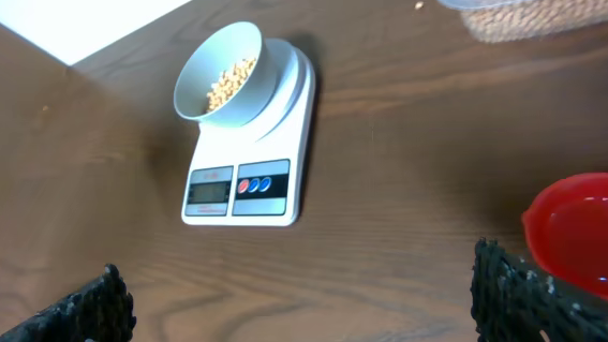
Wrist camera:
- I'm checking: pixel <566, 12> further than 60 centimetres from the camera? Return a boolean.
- false
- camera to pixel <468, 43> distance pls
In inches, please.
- Estimated at 12.1 inches.
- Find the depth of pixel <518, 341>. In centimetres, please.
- 7.3 centimetres, roughly.
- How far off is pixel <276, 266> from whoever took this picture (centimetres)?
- 31.6 centimetres.
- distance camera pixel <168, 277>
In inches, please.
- Around 15.1 inches.
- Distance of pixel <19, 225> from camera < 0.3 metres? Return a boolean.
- false
